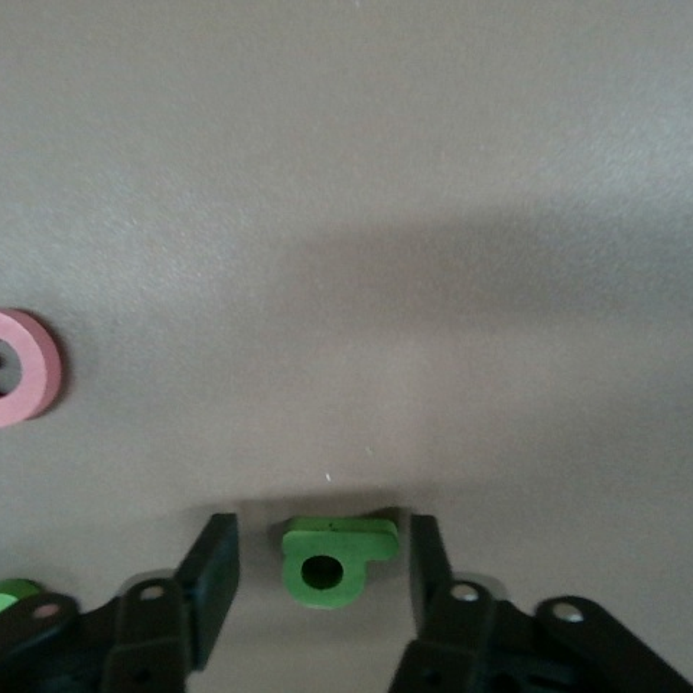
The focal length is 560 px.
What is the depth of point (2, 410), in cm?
15.2
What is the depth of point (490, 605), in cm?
11.2
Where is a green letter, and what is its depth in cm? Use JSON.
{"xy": [335, 553], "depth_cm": 15.5}
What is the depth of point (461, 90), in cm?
14.3
